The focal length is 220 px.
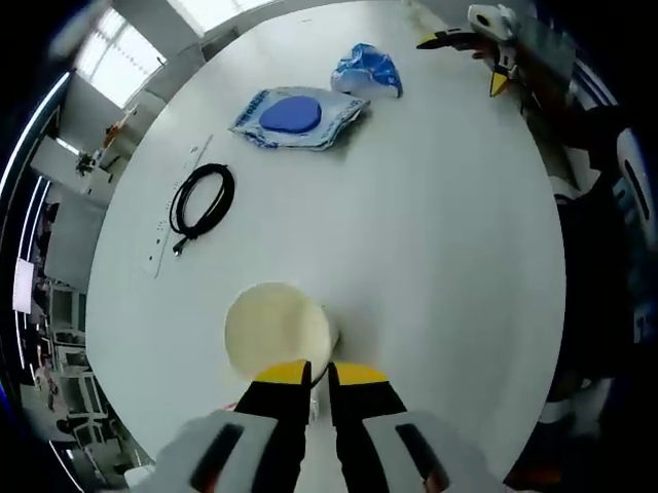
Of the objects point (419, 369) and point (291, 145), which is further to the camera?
point (291, 145)

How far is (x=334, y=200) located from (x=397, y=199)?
0.217 ft

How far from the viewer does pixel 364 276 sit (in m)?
0.198

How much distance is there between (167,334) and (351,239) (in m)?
0.299

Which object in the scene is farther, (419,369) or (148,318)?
(148,318)

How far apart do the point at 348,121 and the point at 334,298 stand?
0.685 feet

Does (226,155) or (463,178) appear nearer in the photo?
(463,178)

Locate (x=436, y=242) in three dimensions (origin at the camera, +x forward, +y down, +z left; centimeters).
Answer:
(18.6, -1.8, -10.7)

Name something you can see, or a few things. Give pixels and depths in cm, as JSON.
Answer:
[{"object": "table", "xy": [432, 257], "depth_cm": 18.5}, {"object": "paper cup", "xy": [280, 332], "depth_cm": 11.6}]

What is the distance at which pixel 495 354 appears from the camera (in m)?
0.144

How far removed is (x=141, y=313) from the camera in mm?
285

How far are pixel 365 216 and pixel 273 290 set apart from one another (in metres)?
0.129

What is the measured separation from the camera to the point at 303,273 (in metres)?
0.215

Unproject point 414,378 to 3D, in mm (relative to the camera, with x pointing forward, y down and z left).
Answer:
(163, 105, -82)

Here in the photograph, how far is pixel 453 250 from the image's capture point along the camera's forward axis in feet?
0.590

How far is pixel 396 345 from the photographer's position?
0.576 feet

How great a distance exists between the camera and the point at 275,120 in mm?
270

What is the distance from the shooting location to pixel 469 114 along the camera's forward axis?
204 millimetres
